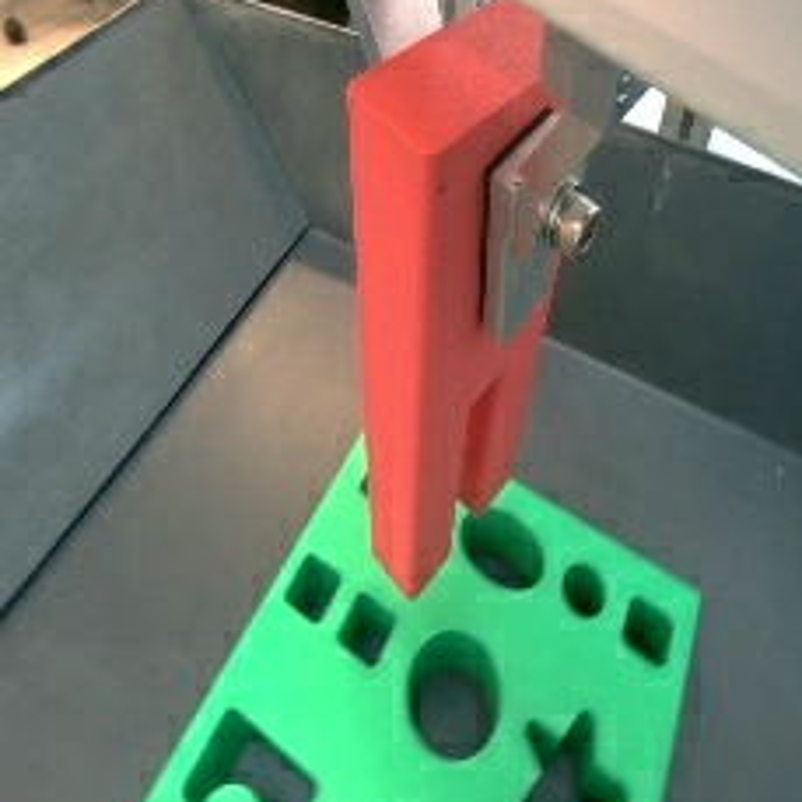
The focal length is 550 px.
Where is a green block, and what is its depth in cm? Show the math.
Location: (576, 646)
Edge pixels: (244, 634), (678, 716)
Span in pixels = √((678 − 244)² + (716 − 634)²) = 442 px
True span ≈ 24.4 cm
Distance from the camera = focal length × true span / span in pixels = 550 × 24.4 / 442 = 30.4 cm
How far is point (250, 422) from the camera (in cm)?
44.3
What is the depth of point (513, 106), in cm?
11.0
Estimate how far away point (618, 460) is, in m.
0.43
